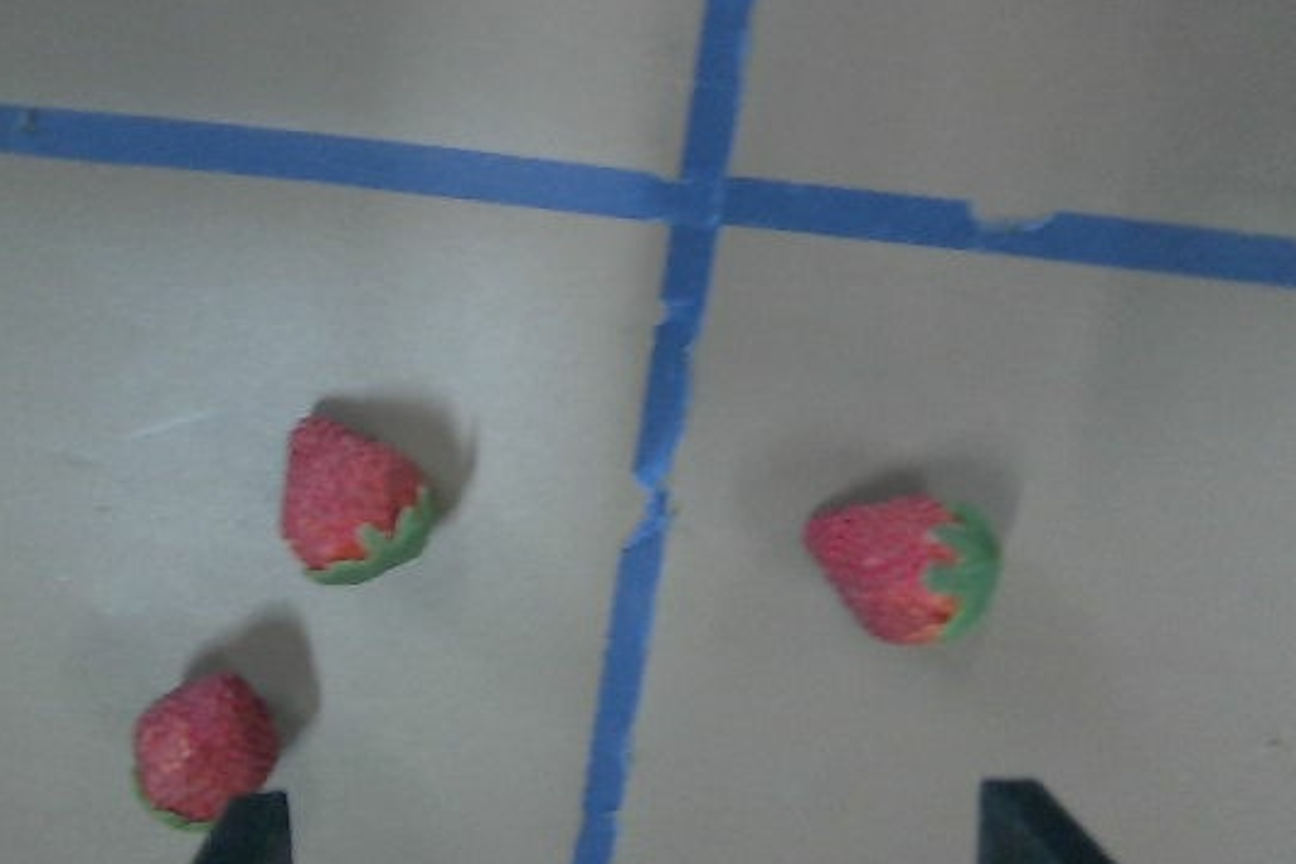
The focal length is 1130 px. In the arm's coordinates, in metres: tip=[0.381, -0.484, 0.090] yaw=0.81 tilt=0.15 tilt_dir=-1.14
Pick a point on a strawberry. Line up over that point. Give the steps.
Strawberry: pixel (913, 561)
Where the gripper would land: (623, 561)
Error right in the picture ≈ 0.056 m
Error up in the picture ≈ 0.011 m
Picture right, in the arm's axes = (cos(yaw), sin(yaw)) = (cos(0.81), sin(0.81)) = (0.689, 0.724)
Picture up, in the arm's axes = (-sin(yaw), cos(yaw)) = (-0.724, 0.689)
Move = error right · picture right + error up · picture up = 0.056 · (0.689, 0.724) + 0.011 · (-0.724, 0.689) = (0.031, 0.048) m
Goal = tip + move = (0.381, -0.484) + (0.031, 0.048) = (0.412, -0.436) m
Length of the move = √(0.031² + 0.048²) = 0.057 m
Already lined up (within 0.02 m)? 0.057 ≥ 0.02, so no
